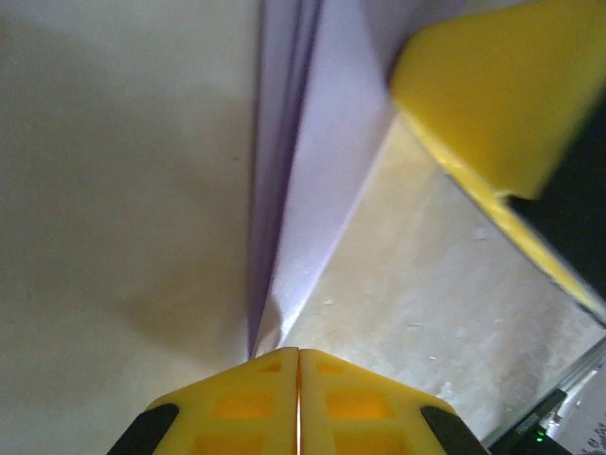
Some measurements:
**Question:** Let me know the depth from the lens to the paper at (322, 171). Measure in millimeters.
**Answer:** 81 mm

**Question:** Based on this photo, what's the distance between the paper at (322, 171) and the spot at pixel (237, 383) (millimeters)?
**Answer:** 46 mm

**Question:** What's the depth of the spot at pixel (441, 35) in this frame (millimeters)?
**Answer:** 70 mm

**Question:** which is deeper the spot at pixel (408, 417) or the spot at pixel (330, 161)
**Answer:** The spot at pixel (330, 161)

